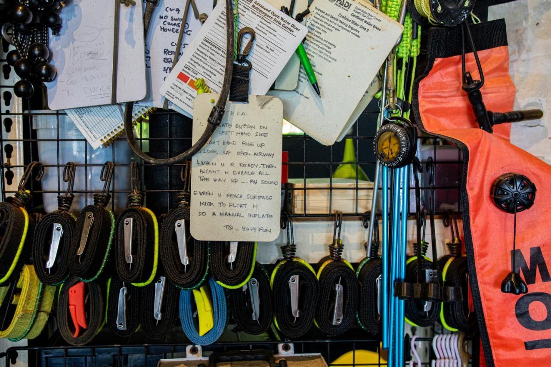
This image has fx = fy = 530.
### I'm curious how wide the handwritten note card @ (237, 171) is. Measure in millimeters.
127 mm

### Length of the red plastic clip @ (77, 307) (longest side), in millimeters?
78 mm

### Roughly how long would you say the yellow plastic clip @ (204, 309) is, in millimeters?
70 mm

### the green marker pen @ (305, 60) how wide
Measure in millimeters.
12 mm

